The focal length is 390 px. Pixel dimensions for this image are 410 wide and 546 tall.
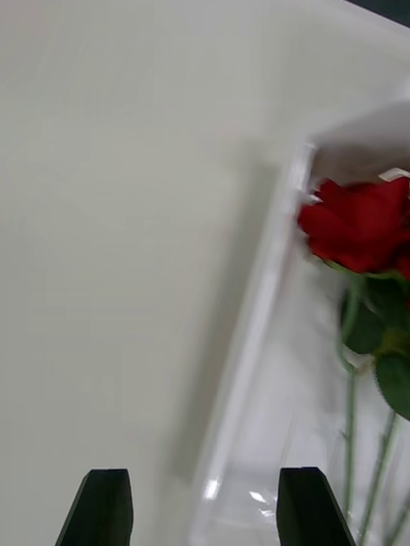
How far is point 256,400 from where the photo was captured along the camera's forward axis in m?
0.330

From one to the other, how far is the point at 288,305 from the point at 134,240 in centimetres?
14.0

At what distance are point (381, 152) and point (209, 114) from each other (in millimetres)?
137

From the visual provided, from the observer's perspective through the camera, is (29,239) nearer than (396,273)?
No

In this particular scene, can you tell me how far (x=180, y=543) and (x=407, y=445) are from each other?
8.87 inches

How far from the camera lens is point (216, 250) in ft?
1.059

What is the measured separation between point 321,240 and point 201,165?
11.4cm

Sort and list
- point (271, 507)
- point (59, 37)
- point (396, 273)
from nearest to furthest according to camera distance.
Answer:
point (396, 273) → point (59, 37) → point (271, 507)

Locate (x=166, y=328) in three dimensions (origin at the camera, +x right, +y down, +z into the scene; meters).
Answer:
(-0.032, 0.047, 0.318)

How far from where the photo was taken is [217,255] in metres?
0.323

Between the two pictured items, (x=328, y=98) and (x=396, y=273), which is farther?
(x=328, y=98)

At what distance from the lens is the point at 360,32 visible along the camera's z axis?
337 mm

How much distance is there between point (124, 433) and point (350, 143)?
11.54 inches

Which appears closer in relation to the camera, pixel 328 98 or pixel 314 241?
pixel 314 241

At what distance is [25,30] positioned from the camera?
292 millimetres

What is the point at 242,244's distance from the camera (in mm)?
326

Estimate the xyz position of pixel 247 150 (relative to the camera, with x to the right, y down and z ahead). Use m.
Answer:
(0.035, -0.102, 0.324)

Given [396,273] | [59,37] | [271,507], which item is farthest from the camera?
[271,507]

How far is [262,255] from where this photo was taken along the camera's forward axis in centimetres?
31.3

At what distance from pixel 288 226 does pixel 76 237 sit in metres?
0.165

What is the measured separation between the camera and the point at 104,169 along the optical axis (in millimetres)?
306

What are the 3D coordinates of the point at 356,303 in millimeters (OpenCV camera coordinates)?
(118, 24, 302)

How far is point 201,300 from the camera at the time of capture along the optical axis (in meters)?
0.322
